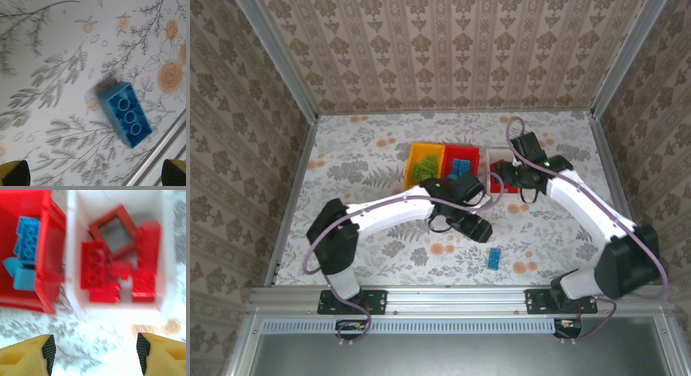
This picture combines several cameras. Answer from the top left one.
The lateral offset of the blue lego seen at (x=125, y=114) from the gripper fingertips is 3.1 cm to the right.
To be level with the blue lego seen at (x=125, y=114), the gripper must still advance 9.4 cm.
